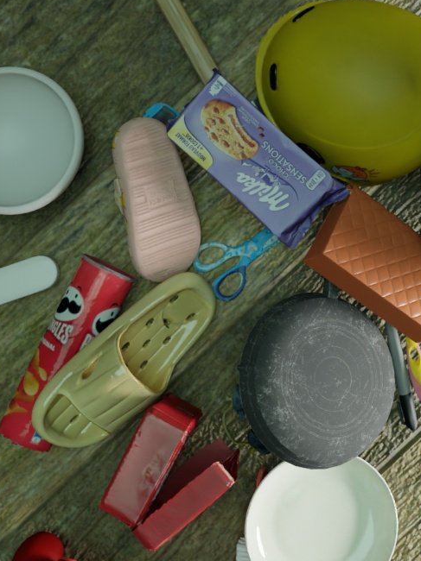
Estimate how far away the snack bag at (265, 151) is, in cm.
90.2
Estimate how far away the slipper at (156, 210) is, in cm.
95.0
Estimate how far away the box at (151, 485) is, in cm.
89.3
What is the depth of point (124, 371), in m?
0.877
